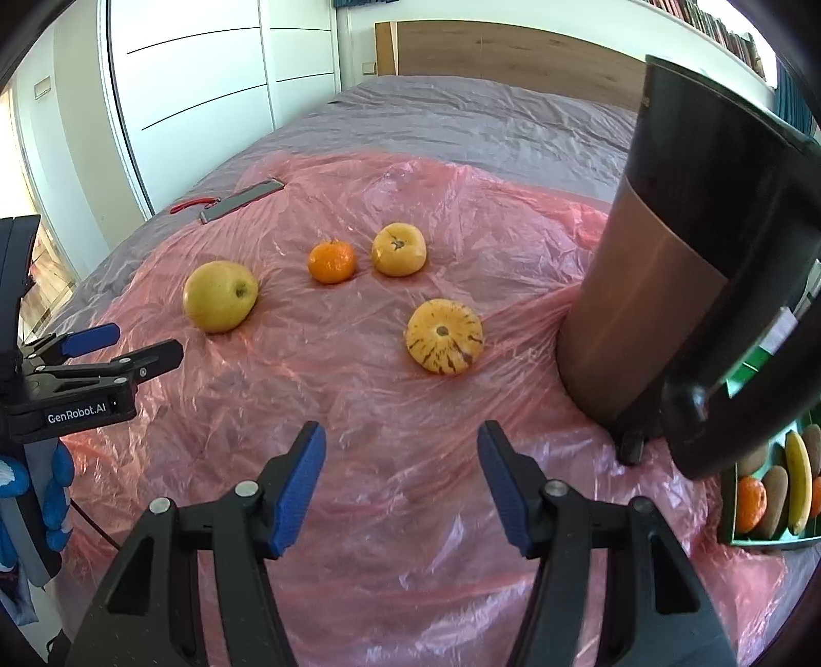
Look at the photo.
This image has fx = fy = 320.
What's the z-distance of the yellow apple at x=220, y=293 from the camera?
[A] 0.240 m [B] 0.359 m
[A] 0.240 m
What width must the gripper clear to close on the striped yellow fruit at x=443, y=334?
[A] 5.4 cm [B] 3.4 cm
[A] 5.4 cm
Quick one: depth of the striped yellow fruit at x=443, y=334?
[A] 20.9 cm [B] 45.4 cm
[A] 20.9 cm
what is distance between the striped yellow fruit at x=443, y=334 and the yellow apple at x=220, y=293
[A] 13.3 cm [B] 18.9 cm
[B] 18.9 cm
